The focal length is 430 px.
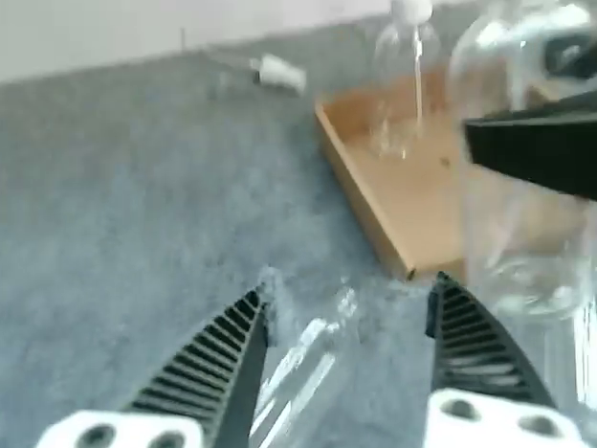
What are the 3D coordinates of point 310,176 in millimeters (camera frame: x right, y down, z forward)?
(9, -37, 336)

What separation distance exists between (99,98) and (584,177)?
0.430m

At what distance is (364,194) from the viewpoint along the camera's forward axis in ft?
0.909

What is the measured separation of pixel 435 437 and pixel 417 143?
0.976ft

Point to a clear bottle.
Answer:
(308, 352)

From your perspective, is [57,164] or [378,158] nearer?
[378,158]

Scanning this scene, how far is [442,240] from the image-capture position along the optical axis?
0.956 ft

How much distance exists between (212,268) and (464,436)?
0.243 m

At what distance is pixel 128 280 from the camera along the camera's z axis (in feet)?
0.982

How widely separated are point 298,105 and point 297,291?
18.1cm

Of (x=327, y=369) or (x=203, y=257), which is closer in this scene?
(x=327, y=369)

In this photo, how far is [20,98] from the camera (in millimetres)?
434

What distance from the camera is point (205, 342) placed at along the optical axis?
0.103m

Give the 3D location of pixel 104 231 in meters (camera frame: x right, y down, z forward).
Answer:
(-0.146, 0.005, 0.326)

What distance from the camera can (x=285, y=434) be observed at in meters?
0.234

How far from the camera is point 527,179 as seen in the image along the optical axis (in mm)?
106

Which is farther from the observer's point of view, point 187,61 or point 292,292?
point 187,61

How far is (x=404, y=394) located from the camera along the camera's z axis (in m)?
0.240
